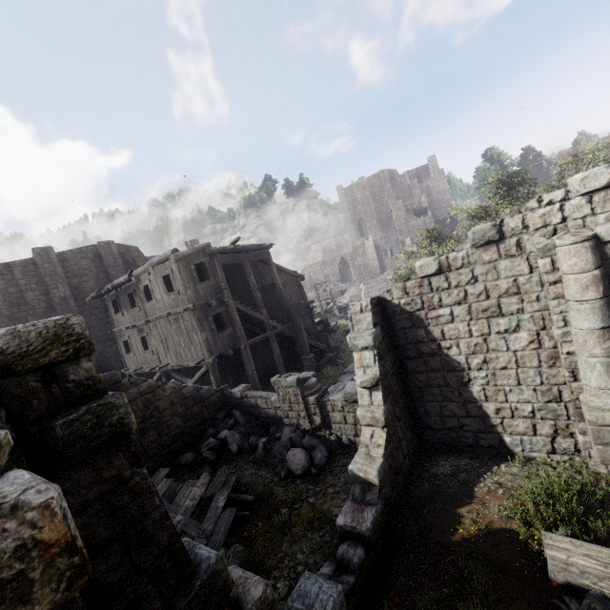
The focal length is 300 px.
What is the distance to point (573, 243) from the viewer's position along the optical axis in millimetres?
6305

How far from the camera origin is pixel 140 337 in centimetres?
1894

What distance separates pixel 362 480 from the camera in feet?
24.1

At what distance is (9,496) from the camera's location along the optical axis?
1.19 meters

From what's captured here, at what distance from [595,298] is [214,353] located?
1444cm

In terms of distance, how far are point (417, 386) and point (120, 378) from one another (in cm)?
1071

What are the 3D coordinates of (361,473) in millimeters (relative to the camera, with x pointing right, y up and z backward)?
(1360, -4033, -7312)

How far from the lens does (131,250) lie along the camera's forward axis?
91.5ft

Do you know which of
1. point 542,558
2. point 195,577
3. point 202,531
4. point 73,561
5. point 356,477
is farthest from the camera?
point 202,531

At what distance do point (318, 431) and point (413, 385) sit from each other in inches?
177

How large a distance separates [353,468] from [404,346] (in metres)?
3.83

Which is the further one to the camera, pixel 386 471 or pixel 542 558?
pixel 386 471

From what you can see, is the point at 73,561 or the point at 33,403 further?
the point at 33,403

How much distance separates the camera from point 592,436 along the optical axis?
669cm

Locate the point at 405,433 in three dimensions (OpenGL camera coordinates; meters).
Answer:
(2.97, -3.79, -9.02)

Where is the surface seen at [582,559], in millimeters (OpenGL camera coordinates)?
(4647, -4249, -5102)

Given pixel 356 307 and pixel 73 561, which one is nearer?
pixel 73 561

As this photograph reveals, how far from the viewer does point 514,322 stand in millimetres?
7684

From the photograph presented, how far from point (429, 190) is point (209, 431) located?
6144 cm

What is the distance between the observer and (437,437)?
9531 mm

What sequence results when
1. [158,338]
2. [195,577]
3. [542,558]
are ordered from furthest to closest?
1. [158,338]
2. [542,558]
3. [195,577]

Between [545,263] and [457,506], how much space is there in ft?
19.8

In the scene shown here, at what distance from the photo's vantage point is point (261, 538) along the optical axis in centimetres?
793
